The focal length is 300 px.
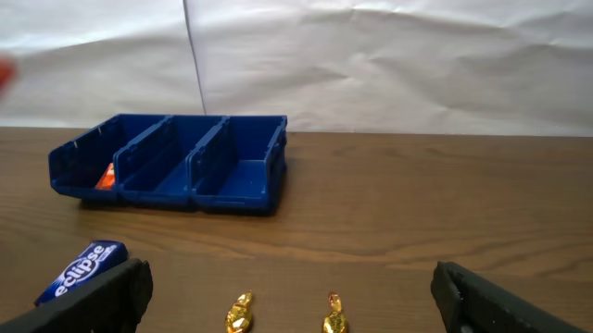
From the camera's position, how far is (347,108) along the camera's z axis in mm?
568

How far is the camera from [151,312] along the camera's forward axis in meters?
0.279

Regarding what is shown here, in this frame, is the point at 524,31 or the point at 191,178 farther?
the point at 524,31

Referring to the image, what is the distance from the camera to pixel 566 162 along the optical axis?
483 mm

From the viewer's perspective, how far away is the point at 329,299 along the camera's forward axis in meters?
0.286

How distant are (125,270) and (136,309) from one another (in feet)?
0.046

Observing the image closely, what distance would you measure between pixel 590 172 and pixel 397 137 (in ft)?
0.951

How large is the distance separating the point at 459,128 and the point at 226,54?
456 mm

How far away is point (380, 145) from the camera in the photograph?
56.5 centimetres

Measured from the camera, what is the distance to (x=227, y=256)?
0.337 metres

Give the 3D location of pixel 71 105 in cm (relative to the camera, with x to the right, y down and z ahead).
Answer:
(-48.8, -13.9, 65.8)

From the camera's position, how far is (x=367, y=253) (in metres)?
0.333

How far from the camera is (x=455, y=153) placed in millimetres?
527

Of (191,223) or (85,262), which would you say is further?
(191,223)

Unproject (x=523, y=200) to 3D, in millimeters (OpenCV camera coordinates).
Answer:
(308, 42, 407)

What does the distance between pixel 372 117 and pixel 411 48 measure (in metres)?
0.135

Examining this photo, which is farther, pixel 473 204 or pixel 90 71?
pixel 90 71

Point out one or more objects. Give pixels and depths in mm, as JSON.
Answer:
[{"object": "white backdrop", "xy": [372, 55], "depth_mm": 513}]
